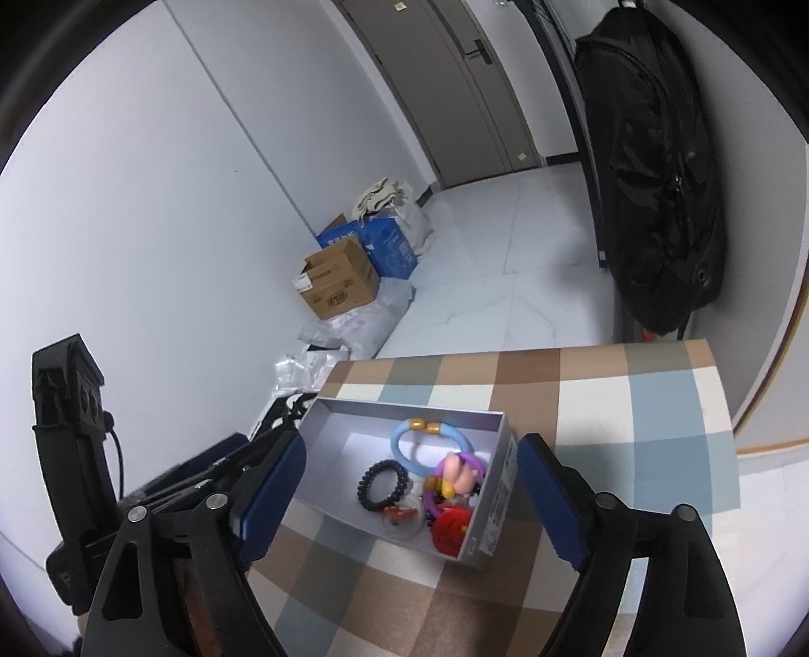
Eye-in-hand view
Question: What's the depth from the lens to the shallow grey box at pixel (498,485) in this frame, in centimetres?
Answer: 17.9 centimetres.

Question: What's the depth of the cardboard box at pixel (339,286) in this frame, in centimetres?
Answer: 111.3 centimetres.

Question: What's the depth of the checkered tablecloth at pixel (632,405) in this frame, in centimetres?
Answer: 20.1 centimetres.

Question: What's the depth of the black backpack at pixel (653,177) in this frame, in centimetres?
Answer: 22.1 centimetres.

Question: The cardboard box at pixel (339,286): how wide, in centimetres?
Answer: 29.7 centimetres.

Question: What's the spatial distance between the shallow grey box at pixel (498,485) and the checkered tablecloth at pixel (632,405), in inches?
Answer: 5.1 inches.

